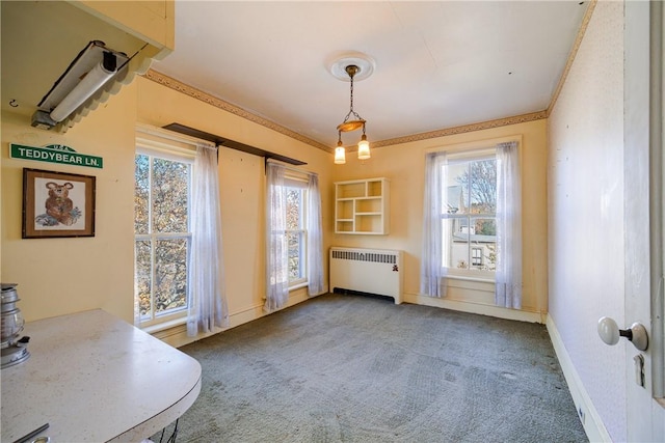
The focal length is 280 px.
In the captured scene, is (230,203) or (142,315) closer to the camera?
(142,315)

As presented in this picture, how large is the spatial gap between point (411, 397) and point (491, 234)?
2.72 meters

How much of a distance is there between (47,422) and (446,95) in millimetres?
3626

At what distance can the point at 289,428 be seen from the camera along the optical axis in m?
1.69

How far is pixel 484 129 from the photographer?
384 centimetres

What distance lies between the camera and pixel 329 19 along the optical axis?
6.28ft

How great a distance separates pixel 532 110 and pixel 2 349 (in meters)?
4.79

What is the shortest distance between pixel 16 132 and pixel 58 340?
3.38ft

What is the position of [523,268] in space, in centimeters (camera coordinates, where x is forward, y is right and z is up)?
(356, 246, -60)

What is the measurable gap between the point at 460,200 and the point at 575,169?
6.46 ft

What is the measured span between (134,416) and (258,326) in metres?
2.77

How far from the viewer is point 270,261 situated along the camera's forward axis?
365 cm

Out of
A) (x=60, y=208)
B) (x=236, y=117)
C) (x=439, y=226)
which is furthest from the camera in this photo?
(x=439, y=226)

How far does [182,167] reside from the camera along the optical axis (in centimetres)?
295

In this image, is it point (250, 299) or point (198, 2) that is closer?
point (198, 2)

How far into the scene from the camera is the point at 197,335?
115 inches

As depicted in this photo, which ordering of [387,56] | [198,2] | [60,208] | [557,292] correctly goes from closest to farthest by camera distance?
[60,208] → [198,2] → [387,56] → [557,292]

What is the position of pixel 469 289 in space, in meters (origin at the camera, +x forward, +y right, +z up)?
(3.94, 1.95, -0.98)

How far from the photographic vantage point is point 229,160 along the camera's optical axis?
327 cm

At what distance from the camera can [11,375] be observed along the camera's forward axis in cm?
87

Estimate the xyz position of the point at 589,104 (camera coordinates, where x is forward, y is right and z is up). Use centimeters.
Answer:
(176, 164, 75)

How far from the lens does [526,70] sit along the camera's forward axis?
8.39 feet

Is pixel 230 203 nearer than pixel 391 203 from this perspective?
Yes
